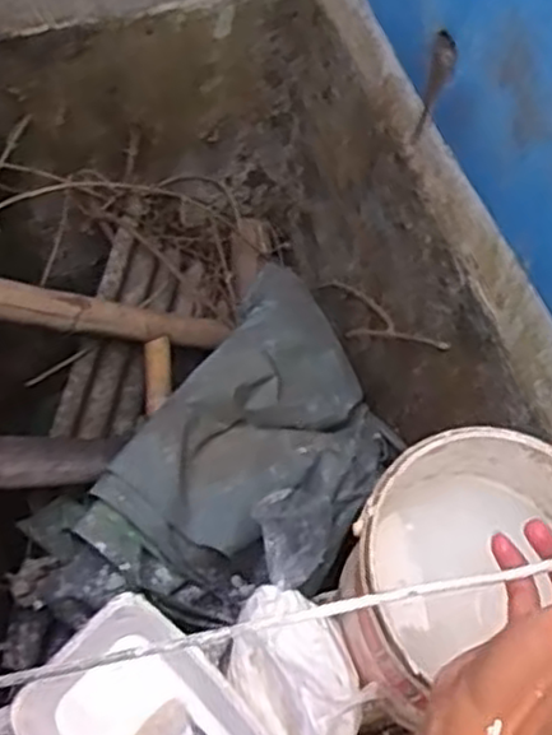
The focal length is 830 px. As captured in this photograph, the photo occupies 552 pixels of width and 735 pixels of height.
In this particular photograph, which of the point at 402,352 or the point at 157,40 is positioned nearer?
the point at 157,40

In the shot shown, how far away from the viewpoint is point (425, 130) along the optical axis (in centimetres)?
87.2

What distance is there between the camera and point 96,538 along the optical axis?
96.5 centimetres

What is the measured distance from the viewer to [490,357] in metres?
0.899

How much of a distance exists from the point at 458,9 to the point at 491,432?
0.402 m

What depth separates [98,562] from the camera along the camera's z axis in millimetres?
1013

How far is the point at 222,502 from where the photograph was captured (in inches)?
40.64

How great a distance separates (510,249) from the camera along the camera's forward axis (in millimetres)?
777

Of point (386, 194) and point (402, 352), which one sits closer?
point (386, 194)

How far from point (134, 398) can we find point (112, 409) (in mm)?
38

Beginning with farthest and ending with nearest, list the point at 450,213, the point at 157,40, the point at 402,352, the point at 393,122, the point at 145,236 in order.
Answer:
the point at 145,236
the point at 402,352
the point at 157,40
the point at 393,122
the point at 450,213

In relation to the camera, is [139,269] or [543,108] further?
[139,269]

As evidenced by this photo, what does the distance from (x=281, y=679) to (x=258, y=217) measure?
3.355 ft

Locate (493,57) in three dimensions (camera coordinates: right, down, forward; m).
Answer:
(0.194, -0.275, 0.709)

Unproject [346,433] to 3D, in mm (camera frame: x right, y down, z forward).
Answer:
(94, 85, 1146)

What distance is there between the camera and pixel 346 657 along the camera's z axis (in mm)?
672

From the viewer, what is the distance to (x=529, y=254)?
29.43 inches

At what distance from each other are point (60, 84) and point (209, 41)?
21.6cm

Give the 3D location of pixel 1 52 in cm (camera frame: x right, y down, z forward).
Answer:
(-35.1, -40.3, 102.5)

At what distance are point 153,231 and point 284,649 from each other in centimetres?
85.4

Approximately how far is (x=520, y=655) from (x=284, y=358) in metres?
0.801

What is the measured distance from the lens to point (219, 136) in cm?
131.8

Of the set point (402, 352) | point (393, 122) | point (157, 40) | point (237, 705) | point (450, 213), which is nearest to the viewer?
point (237, 705)
